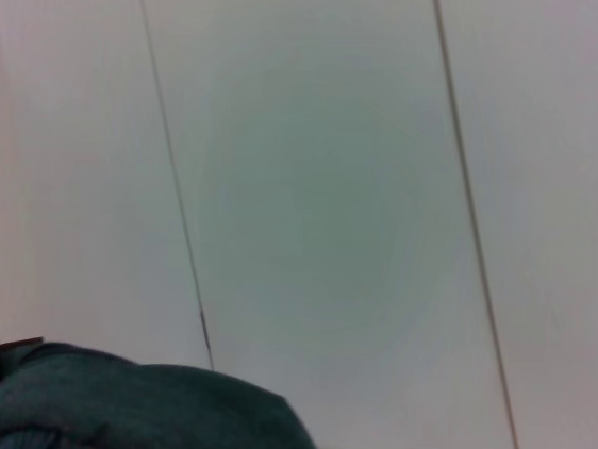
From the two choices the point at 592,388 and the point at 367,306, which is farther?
the point at 367,306

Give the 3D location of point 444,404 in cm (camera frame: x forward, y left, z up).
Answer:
(54.9, -12.3, -15.3)

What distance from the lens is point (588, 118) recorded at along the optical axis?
435 millimetres

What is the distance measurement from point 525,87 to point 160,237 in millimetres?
502

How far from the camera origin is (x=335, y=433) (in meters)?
0.65

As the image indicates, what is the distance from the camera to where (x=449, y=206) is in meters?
0.52

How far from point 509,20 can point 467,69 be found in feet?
0.15

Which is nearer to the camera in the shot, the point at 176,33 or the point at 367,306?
the point at 367,306

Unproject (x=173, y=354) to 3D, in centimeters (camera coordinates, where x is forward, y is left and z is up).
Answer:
(83.2, 16.0, -16.7)

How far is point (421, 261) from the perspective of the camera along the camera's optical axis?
54.4cm

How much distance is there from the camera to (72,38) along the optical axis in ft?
2.90

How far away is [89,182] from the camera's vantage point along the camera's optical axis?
91.4 cm

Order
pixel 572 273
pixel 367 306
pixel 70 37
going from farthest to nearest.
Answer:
pixel 70 37
pixel 367 306
pixel 572 273

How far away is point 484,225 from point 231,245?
1.020 ft

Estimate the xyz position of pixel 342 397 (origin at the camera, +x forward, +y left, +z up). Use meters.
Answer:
(0.633, -0.042, -0.170)

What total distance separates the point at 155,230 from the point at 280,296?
0.748 feet

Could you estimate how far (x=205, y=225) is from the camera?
2.448 ft

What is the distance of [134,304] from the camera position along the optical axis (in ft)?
2.89

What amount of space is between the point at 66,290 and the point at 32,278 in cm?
20.6

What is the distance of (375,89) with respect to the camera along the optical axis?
1.806ft

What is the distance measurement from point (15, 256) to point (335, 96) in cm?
88.2

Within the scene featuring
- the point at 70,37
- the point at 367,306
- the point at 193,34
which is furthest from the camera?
the point at 70,37

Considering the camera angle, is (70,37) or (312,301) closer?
(312,301)
